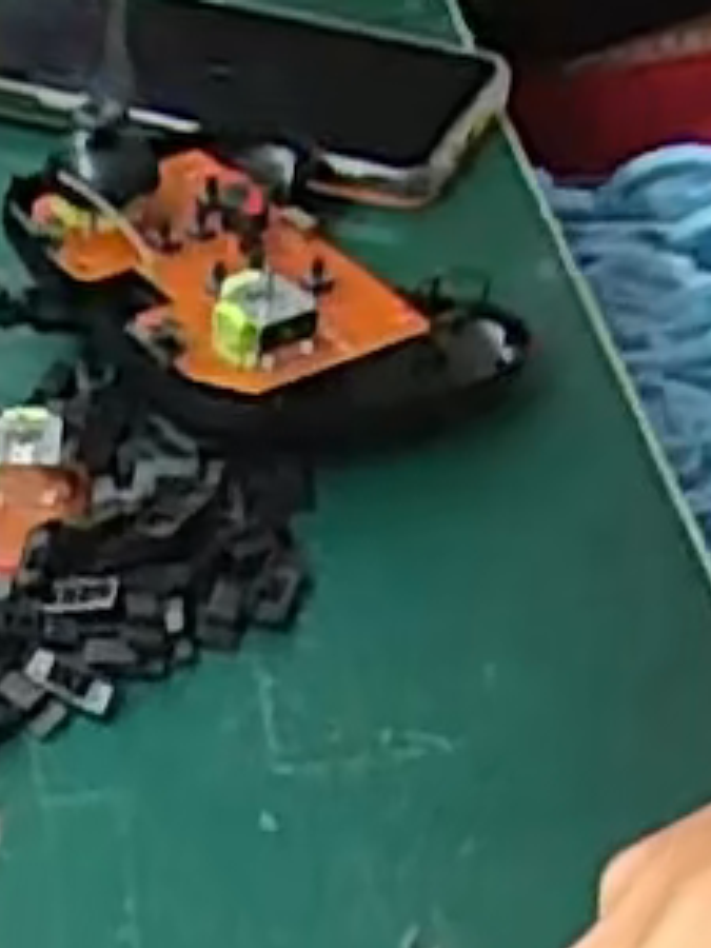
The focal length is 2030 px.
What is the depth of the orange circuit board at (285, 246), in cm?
45.4
